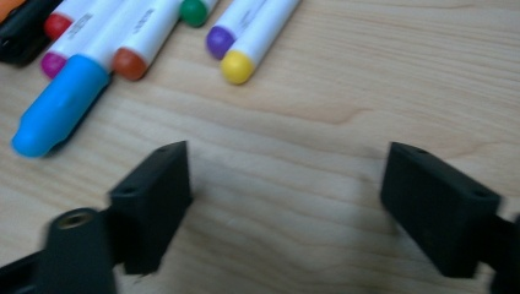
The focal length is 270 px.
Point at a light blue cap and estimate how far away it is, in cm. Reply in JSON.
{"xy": [50, 118], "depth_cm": 11.1}
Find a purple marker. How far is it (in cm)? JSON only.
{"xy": [229, 27], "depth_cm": 13.4}
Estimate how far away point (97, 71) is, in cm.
12.4
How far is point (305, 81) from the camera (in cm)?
13.4
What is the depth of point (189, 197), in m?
0.104
